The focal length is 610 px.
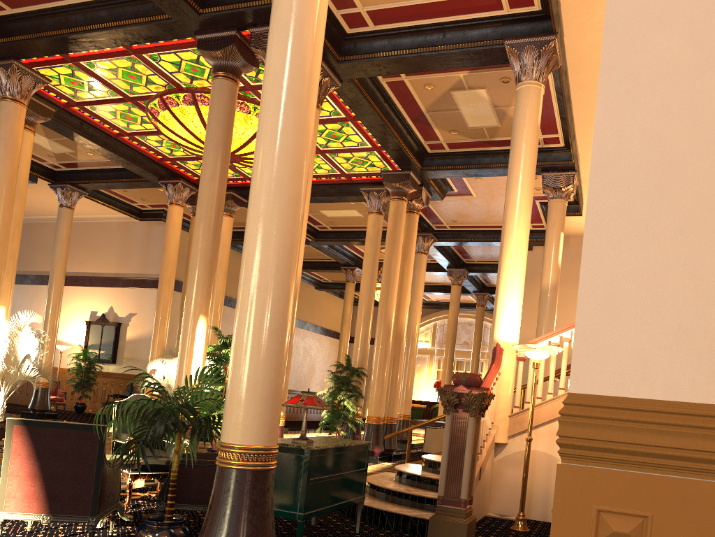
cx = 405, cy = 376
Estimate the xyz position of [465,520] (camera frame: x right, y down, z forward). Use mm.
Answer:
(578, 1337, 5655)

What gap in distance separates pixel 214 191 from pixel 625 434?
24.9 ft

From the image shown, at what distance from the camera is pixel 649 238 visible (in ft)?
5.60

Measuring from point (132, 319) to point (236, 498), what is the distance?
56.4ft

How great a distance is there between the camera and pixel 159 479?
19.7ft

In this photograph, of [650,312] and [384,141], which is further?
[384,141]

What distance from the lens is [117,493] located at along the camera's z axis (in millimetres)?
4689

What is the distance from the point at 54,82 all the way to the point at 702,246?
1219cm

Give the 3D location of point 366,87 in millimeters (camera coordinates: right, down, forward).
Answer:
(-656, -4460, 9379)

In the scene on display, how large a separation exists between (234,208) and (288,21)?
11749mm

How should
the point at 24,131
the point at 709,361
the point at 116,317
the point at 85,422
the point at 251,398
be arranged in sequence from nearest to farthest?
1. the point at 709,361
2. the point at 251,398
3. the point at 24,131
4. the point at 85,422
5. the point at 116,317

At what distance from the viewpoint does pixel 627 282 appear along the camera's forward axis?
1.72 m

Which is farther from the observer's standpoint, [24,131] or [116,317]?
[116,317]

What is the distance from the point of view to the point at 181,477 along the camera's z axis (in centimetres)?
495

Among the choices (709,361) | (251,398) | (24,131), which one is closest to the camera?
(709,361)

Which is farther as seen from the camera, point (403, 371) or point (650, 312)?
point (403, 371)

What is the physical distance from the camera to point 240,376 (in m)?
3.67

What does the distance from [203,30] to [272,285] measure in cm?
621

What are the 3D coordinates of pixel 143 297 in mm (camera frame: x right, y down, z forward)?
(-8140, -2451, 18792)

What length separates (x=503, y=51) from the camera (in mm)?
7870

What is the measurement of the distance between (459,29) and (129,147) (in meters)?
8.40

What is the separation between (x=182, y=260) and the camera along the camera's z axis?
1888 centimetres

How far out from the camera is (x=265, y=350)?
3683 millimetres
